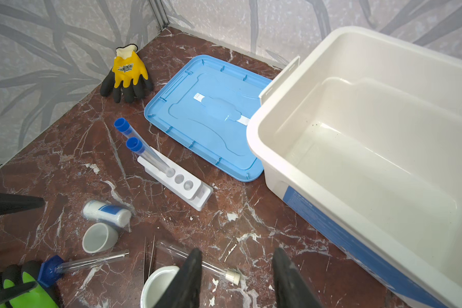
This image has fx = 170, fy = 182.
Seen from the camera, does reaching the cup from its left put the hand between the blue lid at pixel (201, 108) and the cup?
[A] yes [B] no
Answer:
[B]
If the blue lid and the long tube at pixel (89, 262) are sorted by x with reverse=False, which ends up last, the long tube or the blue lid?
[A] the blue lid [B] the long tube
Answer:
[A]
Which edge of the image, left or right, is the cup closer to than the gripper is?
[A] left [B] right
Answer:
[A]
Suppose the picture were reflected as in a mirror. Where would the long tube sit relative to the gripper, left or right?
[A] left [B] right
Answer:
[B]
